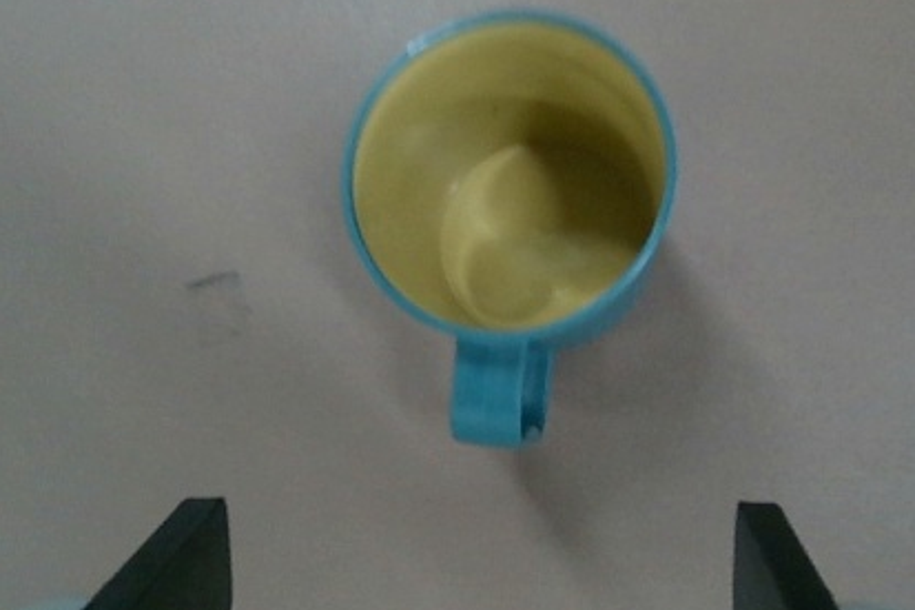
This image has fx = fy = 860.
**If the camera fired its flash, would the handle catch less of that light than the cup?**
no

**If a fog effect that thickens with distance were added to this image, which of the handle or the cup would stay more clearly visible?**
the handle

